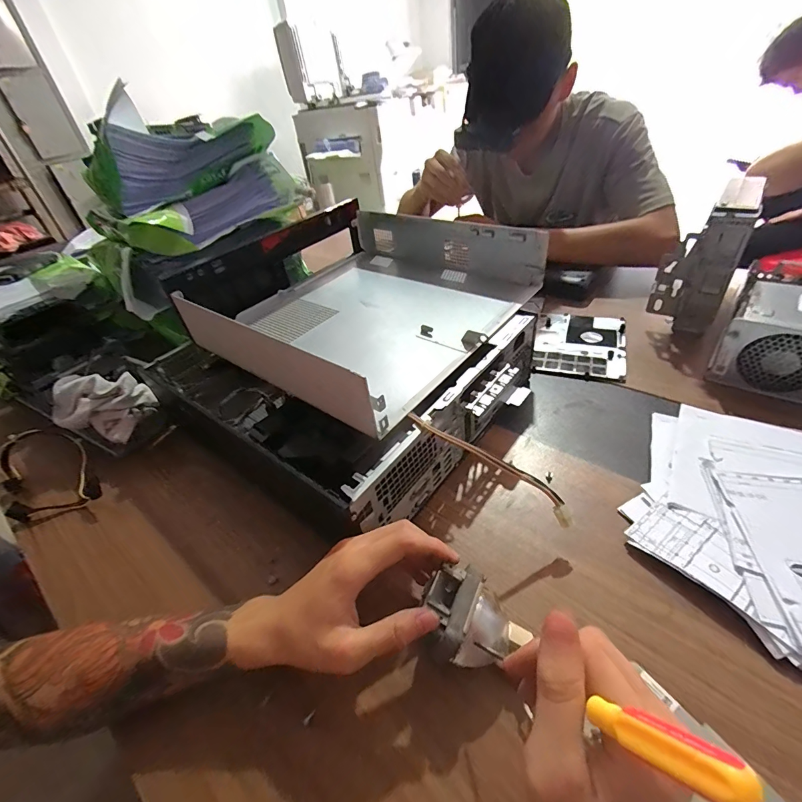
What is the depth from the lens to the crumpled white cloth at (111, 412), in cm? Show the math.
Opposite edges: (52, 405), (158, 405)
True size across the line of sight: about 13.8 cm
Apparent size = 158 - 52 = 106 px
Focal length: about 390 px
Distance from the camera = focal length * true size / apparent size = 390 * 13.8 / 106 = 50.8 cm
